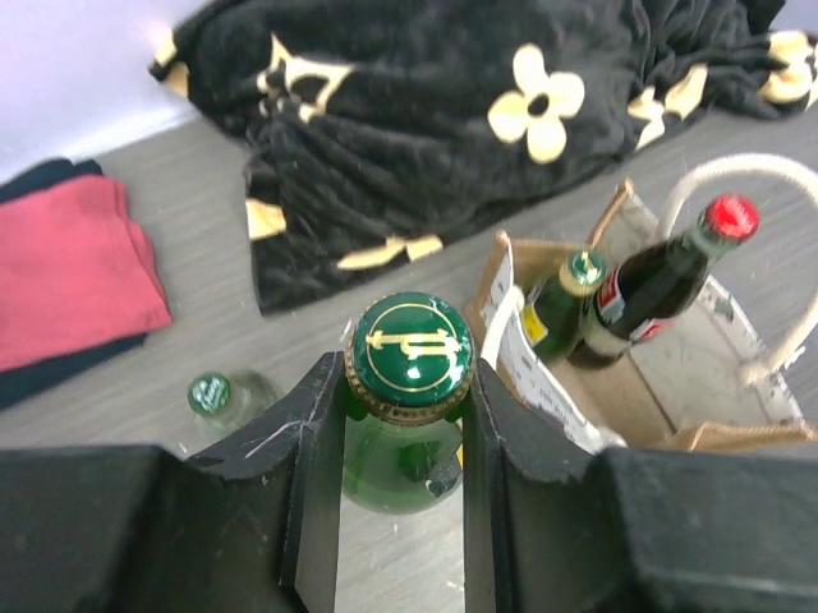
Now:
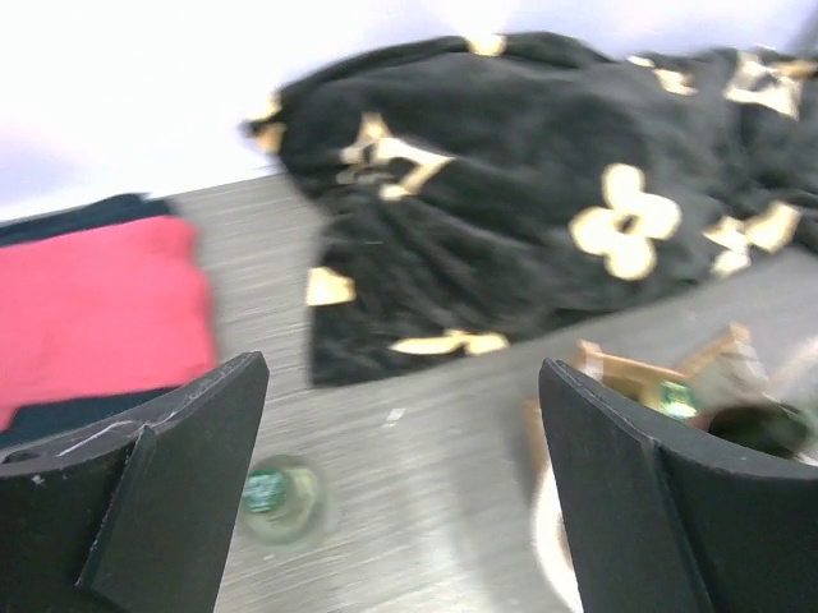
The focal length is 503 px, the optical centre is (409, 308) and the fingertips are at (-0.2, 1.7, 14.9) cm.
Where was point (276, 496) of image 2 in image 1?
[221, 397]
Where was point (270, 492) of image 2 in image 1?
[213, 397]
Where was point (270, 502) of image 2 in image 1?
[214, 406]
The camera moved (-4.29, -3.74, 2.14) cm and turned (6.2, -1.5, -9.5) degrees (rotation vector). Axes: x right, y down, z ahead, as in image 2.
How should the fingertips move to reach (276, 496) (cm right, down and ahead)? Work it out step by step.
Same point in image 1: (221, 397)
Lens distortion: small
Corrected for the turn = (221, 397) rotated by (-6.2, 1.5, 9.5) degrees = (215, 421)
Parallax in y = 421 - 496 = -75 px
Pixels from centre = 421 - 308 = 113 px
Depth = (focal length * move down - pixels from centre * move ahead) / parallax = (503 * (-3.74) - 113 * 2.14) / (-75) = (-1881.22 - 241.82) / (-75) = -2123.04 / (-75) = 28.3 cm
Right of the camera = (x - centre x) * depth / focal length = (276 - 409) * 28.3 / 503 = -7.5 cm
Down from the camera = (y - centre y) * depth / focal length = (496 - 308) * 28.3 / 503 = 10.6 cm
From the fingertips = (right, down, depth) - fingertips = (-7.5, 10.6, 28.3) - (-0.2, 1.7, 14.9) = (-7.3, 8.9, 13.4) cm
Between the fingers? no
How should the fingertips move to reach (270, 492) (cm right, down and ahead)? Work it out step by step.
Same point in image 1: (213, 397)
Lens distortion: small
Corrected for the turn = (213, 397) rotated by (-6.2, 1.5, 9.5) degrees = (207, 420)
Parallax in y = 420 - 492 = -72 px
Pixels from centre = 420 - 308 = 112 px
Depth = (focal length * move down - pixels from centre * move ahead) / parallax = (503 * (-3.74) - 112 * 2.14) / (-72) = (-1881.22 - 239.68) / (-72) = -2120.9 / (-72) = 29.5 cm
Right of the camera = (x - centre x) * depth / focal length = (270 - 409) * 29.5 / 503 = -8.2 cm
Down from the camera = (y - centre y) * depth / focal length = (492 - 308) * 29.5 / 503 = 10.8 cm
From the fingertips = (right, down, depth) - fingertips = (-8.2, 10.8, 29.5) - (-0.2, 1.7, 14.9) = (-8.0, 9.1, 14.6) cm
Between the fingers? no
